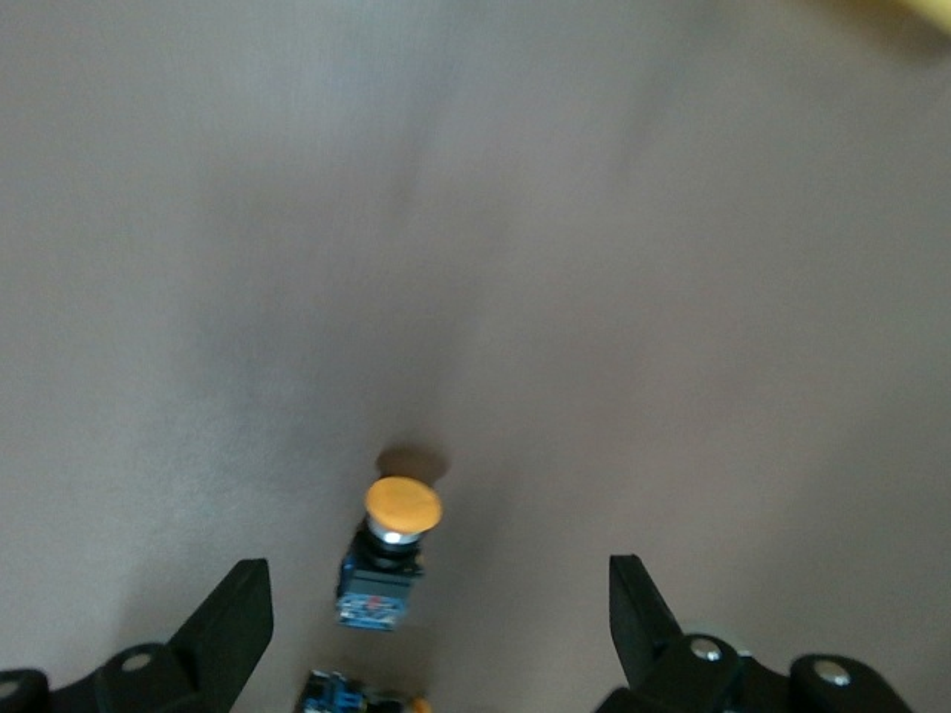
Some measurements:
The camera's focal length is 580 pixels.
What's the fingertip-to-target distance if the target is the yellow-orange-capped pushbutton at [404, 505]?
I estimate 12.6 cm.
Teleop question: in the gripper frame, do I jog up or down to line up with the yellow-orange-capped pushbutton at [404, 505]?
Move the gripper down.
